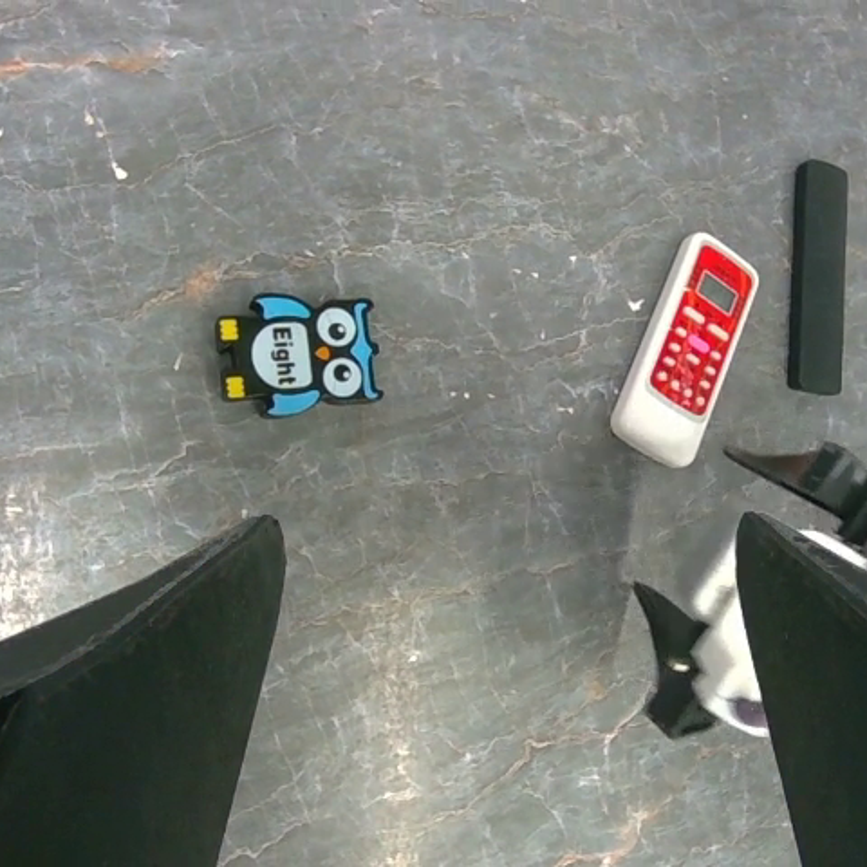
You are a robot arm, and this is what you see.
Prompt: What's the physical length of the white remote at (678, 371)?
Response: around 133 mm

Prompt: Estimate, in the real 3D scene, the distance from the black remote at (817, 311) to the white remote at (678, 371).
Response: around 125 mm

